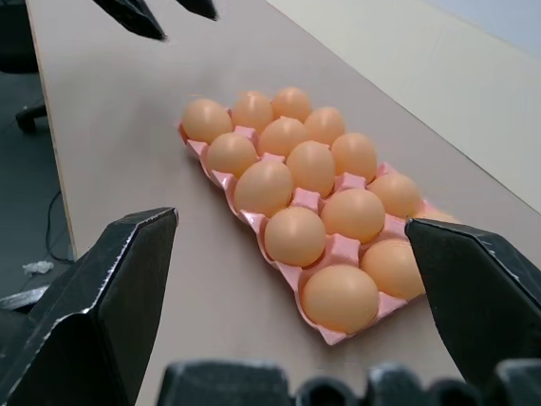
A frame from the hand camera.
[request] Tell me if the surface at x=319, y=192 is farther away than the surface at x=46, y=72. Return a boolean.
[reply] False
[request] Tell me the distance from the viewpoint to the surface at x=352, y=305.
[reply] 20.7 centimeters
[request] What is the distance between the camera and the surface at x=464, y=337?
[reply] 7.8 centimeters
